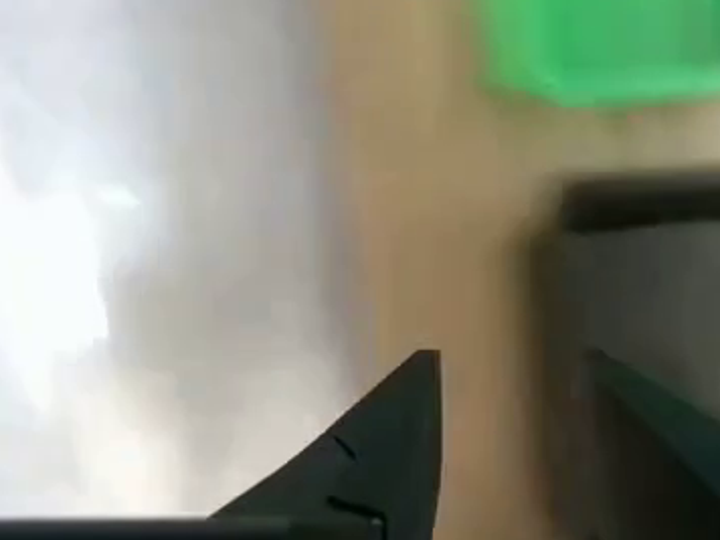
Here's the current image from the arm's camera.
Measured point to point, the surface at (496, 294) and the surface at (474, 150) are 5.5 cm apart.
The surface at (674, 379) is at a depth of 26.8 cm.
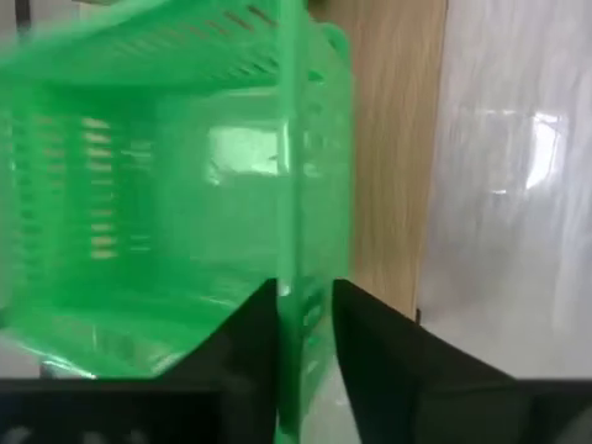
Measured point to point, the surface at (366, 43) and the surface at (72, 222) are 18.6 cm apart.
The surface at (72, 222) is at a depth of 21.6 cm.
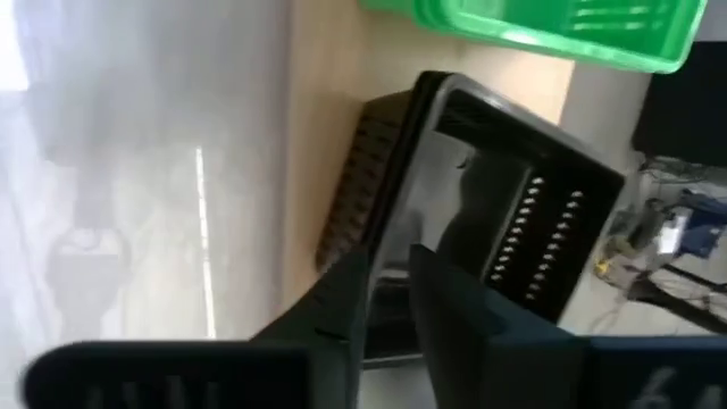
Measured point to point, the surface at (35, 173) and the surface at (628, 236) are 300.6 cm apart.
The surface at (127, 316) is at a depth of 20.3 cm.
